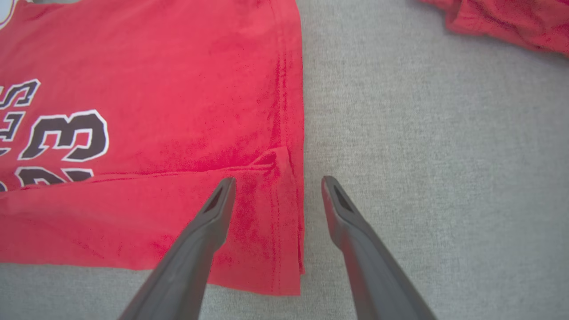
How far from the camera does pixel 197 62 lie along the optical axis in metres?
0.17

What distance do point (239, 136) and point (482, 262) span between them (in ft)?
0.58

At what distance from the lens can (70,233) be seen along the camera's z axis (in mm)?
157

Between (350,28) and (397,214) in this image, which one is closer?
(397,214)

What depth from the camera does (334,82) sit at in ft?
0.51

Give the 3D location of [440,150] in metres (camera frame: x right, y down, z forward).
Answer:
(0.104, -0.018, 0.143)

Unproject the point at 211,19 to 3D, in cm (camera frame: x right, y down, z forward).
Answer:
(-6.0, -12.9, 17.7)

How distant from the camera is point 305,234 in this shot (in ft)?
0.46

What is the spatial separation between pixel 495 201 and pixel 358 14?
167mm

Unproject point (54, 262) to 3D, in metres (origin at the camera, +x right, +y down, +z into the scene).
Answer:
(-0.171, 0.064, 0.153)

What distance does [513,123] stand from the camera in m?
0.14

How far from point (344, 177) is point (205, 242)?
99mm

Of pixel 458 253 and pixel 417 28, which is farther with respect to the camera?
pixel 417 28

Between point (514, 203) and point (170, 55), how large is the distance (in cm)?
27.1

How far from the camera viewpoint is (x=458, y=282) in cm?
12.9

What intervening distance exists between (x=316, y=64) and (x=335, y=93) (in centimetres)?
2.7

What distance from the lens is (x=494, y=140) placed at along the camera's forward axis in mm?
142

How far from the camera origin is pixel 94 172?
0.16 m

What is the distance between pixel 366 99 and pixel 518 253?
13.8 centimetres

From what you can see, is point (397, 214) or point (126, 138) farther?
point (126, 138)

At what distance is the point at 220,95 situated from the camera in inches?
6.51
